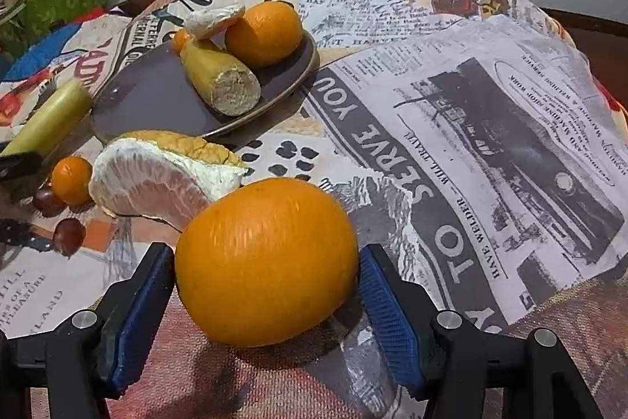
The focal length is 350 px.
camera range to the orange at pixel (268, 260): 9.5 centimetres
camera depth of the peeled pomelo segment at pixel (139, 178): 18.5 centimetres
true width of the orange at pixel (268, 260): 5.9 centimetres
